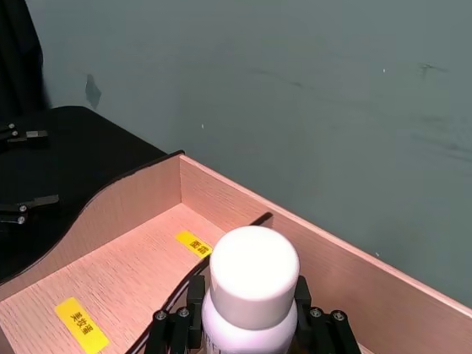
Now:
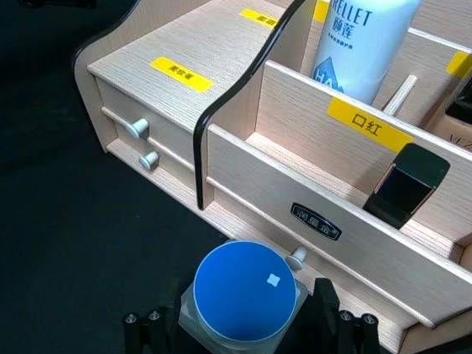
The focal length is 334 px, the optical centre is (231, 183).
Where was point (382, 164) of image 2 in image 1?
out of view
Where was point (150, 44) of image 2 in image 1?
[68, 278]
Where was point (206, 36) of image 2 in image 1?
[129, 268]
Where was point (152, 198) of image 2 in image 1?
out of view
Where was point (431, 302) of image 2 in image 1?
out of view
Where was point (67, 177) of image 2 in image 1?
out of view
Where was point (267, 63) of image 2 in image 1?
hidden
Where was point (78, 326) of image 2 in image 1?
out of view
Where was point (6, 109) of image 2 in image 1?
out of view
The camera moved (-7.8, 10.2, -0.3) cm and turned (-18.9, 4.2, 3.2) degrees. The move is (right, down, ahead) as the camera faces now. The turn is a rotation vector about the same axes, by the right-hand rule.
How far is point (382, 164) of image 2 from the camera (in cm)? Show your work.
Match in image 1: out of view, so can't triangulate
Estimated depth: about 20.1 cm
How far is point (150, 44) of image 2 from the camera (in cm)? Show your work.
Match in image 1: (68, 278)
Lens distortion: small
Without the rotation = (68, 278) rotated by (18.9, -4.2, -3.2) degrees = (47, 176)
Disparity in y = 176 - 44 = 132 px
Pixels from centre = 176 - 183 = -7 px
Depth = (focal length * move down - pixels from centre * move ahead) / disparity = (334 * 10.2 - (-7) * (-0.3)) / 132 = (3406.8 - 2.1) / 132 = 3404.7 / 132 = 25.8 cm
